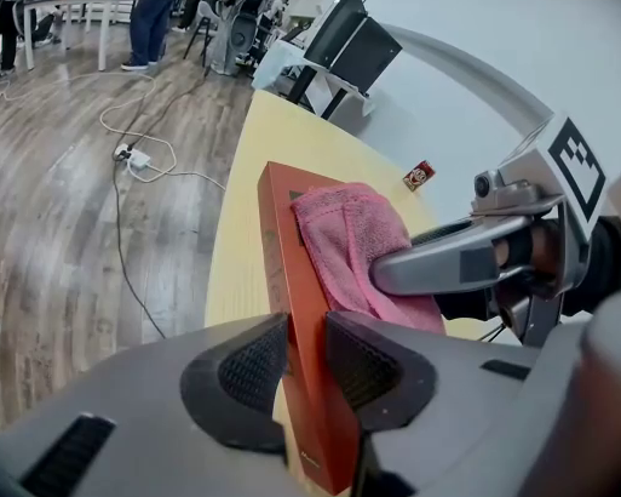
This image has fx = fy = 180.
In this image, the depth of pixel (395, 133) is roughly 119.6cm.
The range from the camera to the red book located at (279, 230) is 12.4cm.
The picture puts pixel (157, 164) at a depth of 79.7cm.
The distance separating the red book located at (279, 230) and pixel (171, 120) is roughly 157.1cm.
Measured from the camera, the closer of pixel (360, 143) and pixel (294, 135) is pixel (294, 135).
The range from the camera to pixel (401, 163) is 117.2cm.
